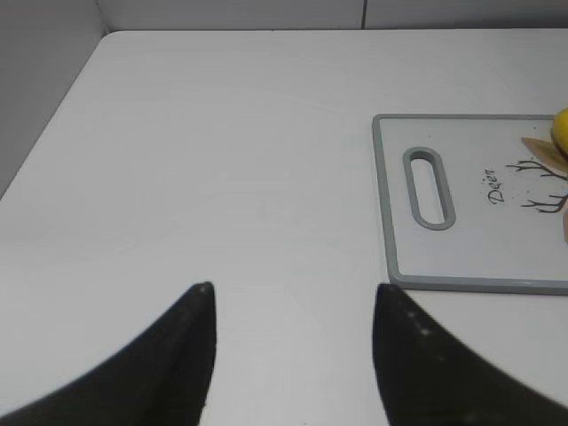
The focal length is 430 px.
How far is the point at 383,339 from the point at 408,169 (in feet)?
1.218

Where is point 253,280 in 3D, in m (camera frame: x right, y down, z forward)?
(-0.029, 0.072, 0.386)

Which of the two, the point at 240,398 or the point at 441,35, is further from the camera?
the point at 441,35

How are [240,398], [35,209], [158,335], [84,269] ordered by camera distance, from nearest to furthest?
1. [158,335]
2. [240,398]
3. [84,269]
4. [35,209]

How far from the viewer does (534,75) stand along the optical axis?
0.563m

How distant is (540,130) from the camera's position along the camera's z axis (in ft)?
1.604

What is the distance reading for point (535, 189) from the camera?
433mm

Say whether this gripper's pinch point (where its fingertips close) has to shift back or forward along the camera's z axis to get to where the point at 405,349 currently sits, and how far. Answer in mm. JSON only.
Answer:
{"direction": "back", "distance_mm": 28}

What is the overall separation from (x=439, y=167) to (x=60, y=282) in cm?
38.2

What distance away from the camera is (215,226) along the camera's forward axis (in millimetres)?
425

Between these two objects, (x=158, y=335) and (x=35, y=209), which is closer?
(x=158, y=335)

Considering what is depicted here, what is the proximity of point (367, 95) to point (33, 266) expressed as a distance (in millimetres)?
414

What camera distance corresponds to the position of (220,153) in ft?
1.612

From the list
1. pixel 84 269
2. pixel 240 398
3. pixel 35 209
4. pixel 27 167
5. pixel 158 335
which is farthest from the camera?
pixel 27 167

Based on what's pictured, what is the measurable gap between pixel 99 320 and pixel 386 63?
0.468 m

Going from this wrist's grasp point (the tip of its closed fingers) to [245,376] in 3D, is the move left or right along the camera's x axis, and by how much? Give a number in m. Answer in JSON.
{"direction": "left", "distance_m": 0.033}

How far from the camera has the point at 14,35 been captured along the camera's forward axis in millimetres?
472

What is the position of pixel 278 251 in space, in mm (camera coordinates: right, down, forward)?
(-8, 49, 404)

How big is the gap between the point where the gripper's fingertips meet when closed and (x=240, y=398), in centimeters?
23.5

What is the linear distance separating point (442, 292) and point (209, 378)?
30.4 centimetres

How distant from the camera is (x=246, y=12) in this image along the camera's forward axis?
25.52 inches

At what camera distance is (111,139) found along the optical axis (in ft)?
1.686

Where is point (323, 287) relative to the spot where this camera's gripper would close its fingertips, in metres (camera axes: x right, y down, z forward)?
(0.030, 0.045, 0.258)

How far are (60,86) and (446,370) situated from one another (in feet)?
1.984

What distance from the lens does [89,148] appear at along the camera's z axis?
505 mm

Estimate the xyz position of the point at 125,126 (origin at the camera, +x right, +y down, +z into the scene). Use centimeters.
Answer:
(-19.4, -8.8, 52.9)

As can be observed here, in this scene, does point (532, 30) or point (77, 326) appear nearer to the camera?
point (77, 326)
